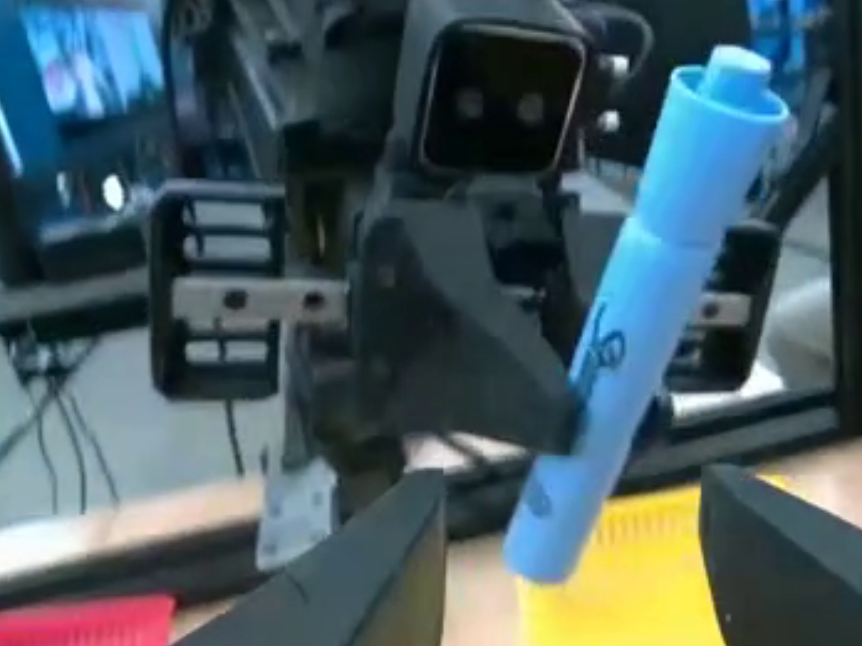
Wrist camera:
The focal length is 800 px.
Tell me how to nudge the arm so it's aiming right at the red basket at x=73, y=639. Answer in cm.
24.6 centimetres to the left, 24.9 centimetres down
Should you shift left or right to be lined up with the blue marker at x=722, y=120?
right
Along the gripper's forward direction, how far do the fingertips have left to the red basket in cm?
26.9 centimetres
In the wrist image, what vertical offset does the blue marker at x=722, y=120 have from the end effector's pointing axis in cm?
4.8 centimetres up
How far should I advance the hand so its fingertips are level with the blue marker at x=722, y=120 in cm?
2.6 centimetres
